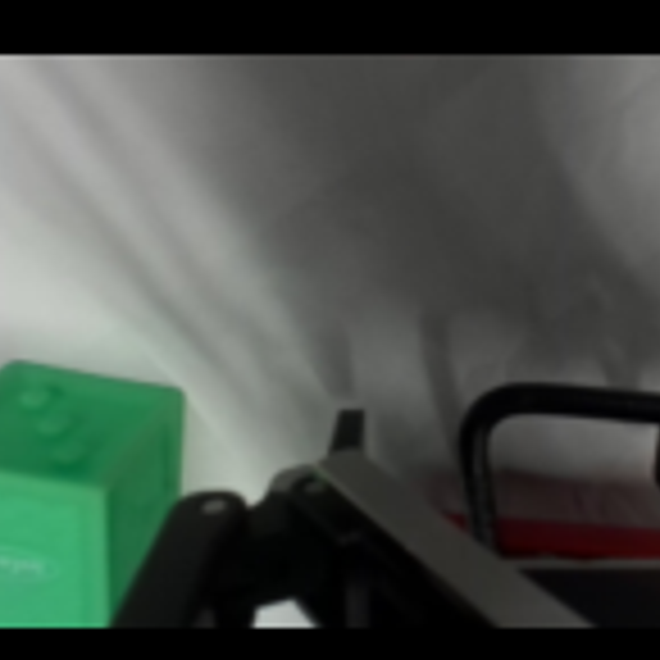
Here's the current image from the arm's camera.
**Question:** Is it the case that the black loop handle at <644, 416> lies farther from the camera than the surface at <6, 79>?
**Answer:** No.

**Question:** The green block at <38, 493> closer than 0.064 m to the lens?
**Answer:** No.

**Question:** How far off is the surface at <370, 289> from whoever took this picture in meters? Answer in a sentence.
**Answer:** From the viewpoint of this photo, the surface at <370, 289> is 0.160 m away.

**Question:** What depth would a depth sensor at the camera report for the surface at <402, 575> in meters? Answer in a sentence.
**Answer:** The distance from the camera to the surface at <402, 575> is 0.084 m.

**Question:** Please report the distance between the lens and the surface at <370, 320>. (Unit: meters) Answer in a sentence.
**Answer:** Judging by eye, the surface at <370, 320> is 0.163 m from the camera.

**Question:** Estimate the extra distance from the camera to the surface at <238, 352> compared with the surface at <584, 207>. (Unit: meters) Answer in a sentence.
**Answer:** Measured from the camera, the surface at <238, 352> sits behind the surface at <584, 207> by 0.030 m.

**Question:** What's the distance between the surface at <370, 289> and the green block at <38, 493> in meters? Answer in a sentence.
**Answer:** The estimated distance from the green block at <38, 493> to the surface at <370, 289> is 0.097 m.

